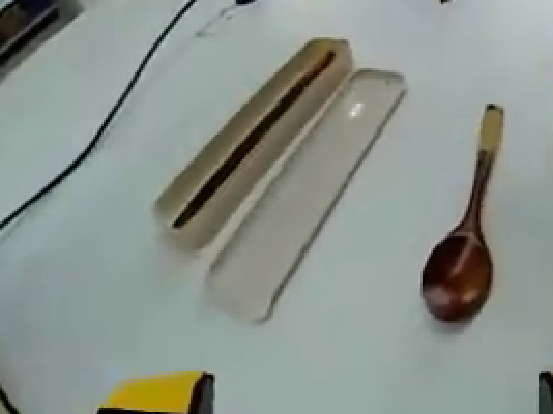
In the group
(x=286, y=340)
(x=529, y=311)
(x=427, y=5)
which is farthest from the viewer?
(x=427, y=5)

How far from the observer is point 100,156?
471 mm

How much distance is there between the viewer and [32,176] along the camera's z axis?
512 mm

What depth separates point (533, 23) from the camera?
0.364m

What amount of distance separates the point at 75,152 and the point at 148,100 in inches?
4.39

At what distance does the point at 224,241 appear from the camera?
0.327 m

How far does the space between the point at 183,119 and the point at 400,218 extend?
26.8 centimetres

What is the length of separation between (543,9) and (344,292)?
377 millimetres

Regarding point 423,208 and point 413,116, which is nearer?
point 423,208

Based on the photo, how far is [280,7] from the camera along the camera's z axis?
55.1 cm

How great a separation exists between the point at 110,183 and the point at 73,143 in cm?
13.6

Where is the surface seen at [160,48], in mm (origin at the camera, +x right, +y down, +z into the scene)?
(-180, -223, 599)

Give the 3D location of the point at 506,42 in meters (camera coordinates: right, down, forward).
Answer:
(0.216, -0.160, 0.358)

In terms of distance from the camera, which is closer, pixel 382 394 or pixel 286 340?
pixel 382 394

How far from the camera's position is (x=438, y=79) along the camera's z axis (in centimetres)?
35.6

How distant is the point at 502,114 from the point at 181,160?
28.7cm

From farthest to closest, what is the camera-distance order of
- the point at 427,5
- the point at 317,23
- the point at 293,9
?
1. the point at 293,9
2. the point at 317,23
3. the point at 427,5

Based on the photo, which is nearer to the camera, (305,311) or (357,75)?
(305,311)

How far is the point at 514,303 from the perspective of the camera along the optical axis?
0.717ft

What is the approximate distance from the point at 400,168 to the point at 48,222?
369 mm

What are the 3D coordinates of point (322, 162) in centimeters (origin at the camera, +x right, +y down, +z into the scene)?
(3.5, -3.5, 34.0)

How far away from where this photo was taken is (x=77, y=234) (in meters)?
0.400

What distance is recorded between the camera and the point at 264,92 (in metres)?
0.394
